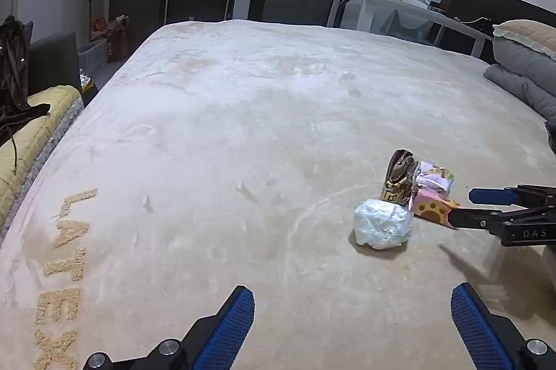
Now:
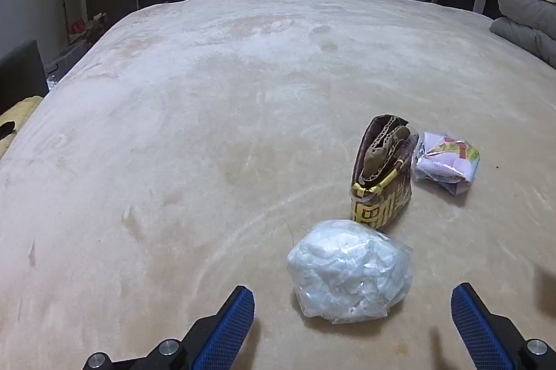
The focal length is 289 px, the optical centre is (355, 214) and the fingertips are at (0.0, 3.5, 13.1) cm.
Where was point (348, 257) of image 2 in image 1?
[385, 212]
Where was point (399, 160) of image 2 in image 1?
[408, 173]
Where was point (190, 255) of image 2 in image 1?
[289, 212]
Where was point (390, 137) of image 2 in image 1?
[405, 161]
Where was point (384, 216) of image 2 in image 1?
[398, 201]
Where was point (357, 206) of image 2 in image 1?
[386, 193]
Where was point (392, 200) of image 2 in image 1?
[402, 193]
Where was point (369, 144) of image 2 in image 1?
[394, 163]
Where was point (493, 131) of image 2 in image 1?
[468, 164]
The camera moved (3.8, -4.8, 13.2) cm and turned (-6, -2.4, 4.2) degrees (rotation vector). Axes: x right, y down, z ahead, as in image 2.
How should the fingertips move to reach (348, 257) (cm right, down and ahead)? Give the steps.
Match in image 1: (385, 212)
Lens distortion: small
With the camera's turn undone = (385, 212) rotated by (6, 2.4, -4.2) degrees = (396, 179)
Disparity in y = 179 − 257 = -78 px
Pixels from centre = 179 − 214 = -35 px
Depth = (focal length × move down − pixels from centre × move ahead) / disparity = (289 × (-4.8) − (-35) × 13.2) / (-78) = (-1387.2 − (-462)) / (-78) = -925.2 / (-78) = 11.9 cm
Right of the camera = (x − centre x) × depth / focal length = (348 − 355) × 11.9 / 289 = -0.3 cm
Down from the camera = (y − centre y) × depth / focal length = (257 − 214) × 11.9 / 289 = 1.8 cm
From the fingertips = (right, down, depth) − fingertips = (-0.3, 1.8, 11.9) − (0.0, 3.5, 13.1) = (-0.3, -1.7, -1.2) cm
Between the fingers? no
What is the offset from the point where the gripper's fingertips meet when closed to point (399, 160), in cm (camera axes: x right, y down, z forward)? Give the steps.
Match in image 1: (408, 173)
Lens distortion: too large to triangulate
Depth ≈ 14.4 cm
Right of the camera ≈ 2.3 cm
Down from the camera ≈ -2.8 cm
From the fingertips = (right, down, depth) − fingertips = (2.3, -2.8, 14.4) − (0.0, 3.5, 13.1) = (2.3, -6.3, 1.3) cm
Between the fingers? no
